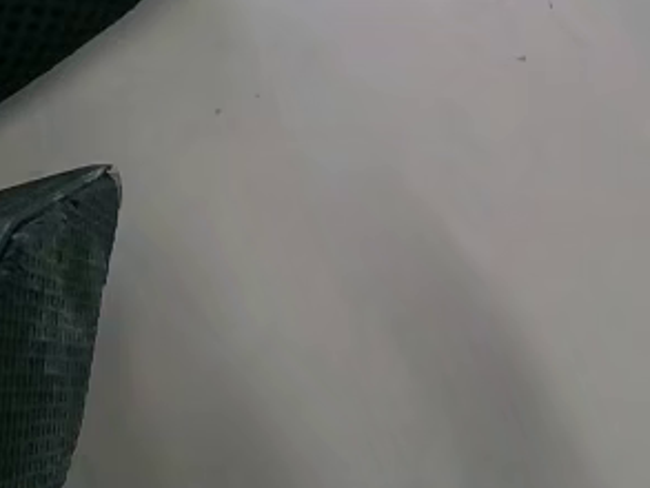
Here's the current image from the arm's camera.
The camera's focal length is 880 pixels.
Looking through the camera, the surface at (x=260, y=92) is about 17.9 cm away.
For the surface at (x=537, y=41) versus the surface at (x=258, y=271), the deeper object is the surface at (x=537, y=41).
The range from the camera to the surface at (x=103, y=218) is 10.1 cm.
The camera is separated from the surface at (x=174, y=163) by 16.3 cm.
